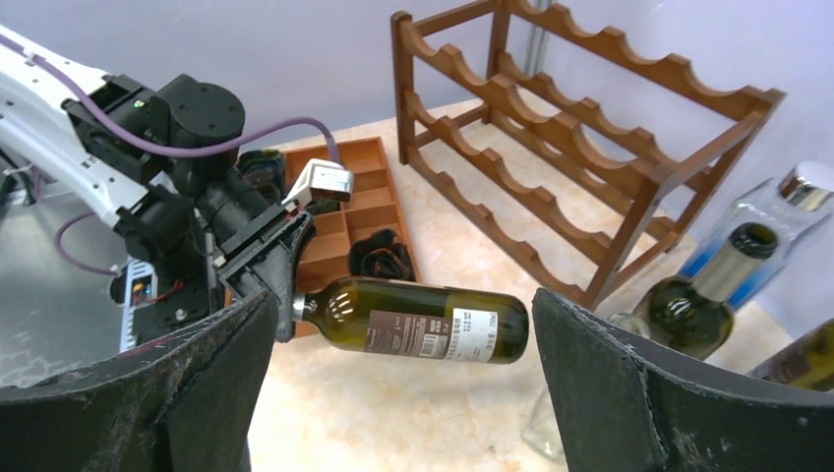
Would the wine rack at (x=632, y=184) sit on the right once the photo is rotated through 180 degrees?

no

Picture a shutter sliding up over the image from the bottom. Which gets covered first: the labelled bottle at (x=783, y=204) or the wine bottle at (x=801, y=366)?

the wine bottle

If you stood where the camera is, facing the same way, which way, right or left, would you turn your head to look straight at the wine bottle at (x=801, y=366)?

right

